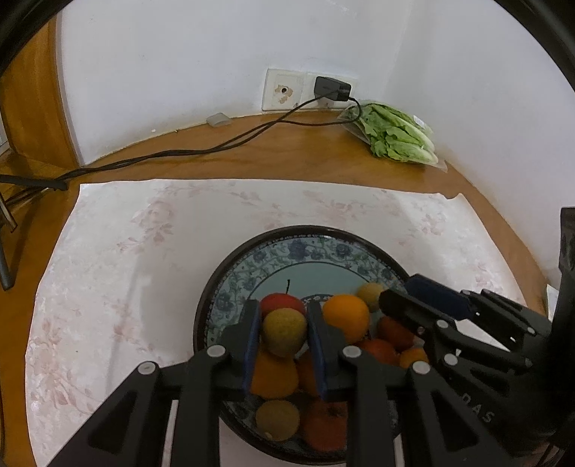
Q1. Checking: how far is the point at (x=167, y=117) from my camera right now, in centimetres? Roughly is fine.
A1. Estimated at 29 cm.

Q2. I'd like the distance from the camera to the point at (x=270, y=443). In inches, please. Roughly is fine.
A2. It's about 3 in away.

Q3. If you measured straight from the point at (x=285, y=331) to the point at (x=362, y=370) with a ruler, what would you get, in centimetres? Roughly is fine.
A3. approx 5 cm

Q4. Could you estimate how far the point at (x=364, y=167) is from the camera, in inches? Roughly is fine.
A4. Its depth is about 13 in.

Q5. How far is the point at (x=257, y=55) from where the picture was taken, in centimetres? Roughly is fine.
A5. The camera is 31 cm from the point at (x=257, y=55).

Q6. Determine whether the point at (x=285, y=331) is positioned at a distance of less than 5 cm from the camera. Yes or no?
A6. No.

